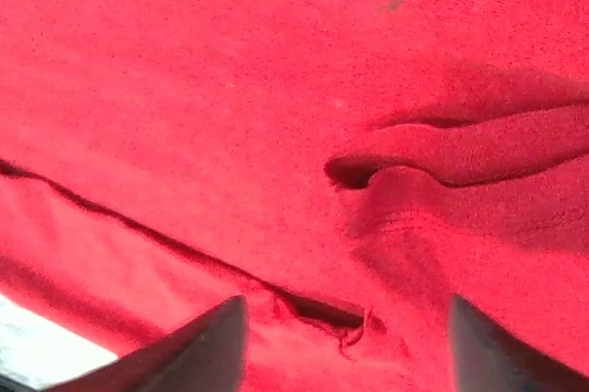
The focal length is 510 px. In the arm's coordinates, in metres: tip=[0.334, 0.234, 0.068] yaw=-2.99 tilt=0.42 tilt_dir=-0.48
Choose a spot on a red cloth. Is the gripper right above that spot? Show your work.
Red cloth: pixel (200, 81)
Spot straight below the gripper: (392, 228)
Offset right in the image ≈ -0.072 m
Offset up in the image ≈ 0.045 m
Image right, in the arm's axes = (cos(yaw), sin(yaw)) = (cos(-2.99), sin(-2.99)) = (-0.989, -0.151)
Image up, in the arm's axes = (-sin(yaw), cos(yaw)) = (0.151, -0.989)
Move = offset right × image right + offset up × image up = -0.072 × (-0.989, -0.151) + 0.045 × (0.151, -0.989) = (0.078, -0.034) m
Target = tip + move = (0.334, 0.234) + (0.078, -0.034) = (0.412, 0.200) m
Length of the move = √(0.078² + (-0.034)²) = 0.085 m
Lined up (within 0.02 m)? 0.085 ≥ 0.02, so no
